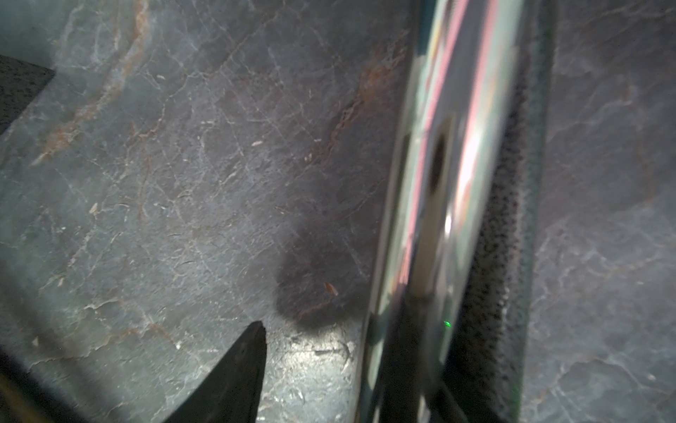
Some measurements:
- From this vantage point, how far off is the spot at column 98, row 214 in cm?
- 12.6 centimeters
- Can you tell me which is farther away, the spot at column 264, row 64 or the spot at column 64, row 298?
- the spot at column 64, row 298
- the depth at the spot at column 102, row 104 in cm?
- 12.0 centimeters
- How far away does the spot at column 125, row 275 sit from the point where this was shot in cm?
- 12.5 centimeters
